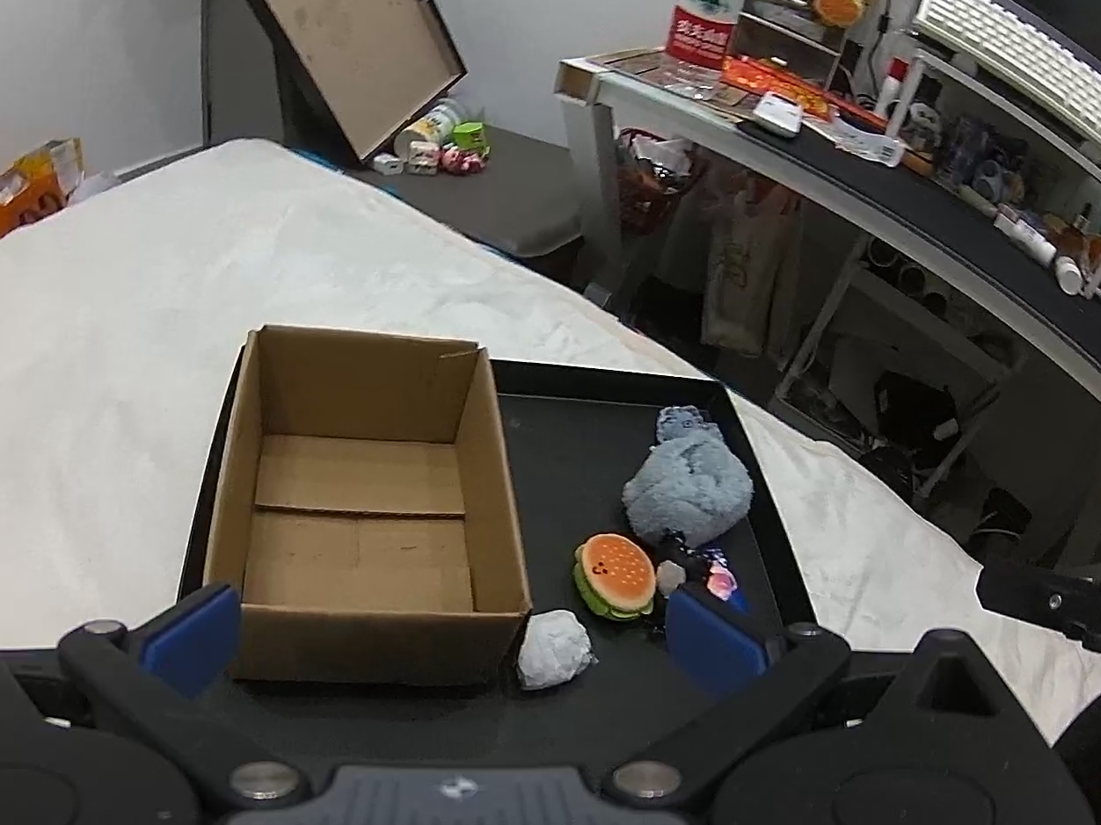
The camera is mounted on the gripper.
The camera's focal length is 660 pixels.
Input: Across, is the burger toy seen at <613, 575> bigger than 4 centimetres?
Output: yes
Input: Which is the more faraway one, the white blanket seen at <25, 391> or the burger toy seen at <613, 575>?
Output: white blanket
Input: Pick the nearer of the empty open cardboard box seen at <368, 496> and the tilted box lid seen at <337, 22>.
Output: empty open cardboard box
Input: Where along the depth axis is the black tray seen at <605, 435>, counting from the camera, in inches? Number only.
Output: 20.9
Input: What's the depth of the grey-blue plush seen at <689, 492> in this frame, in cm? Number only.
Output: 42.0
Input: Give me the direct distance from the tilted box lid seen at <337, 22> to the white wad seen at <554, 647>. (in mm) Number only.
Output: 914
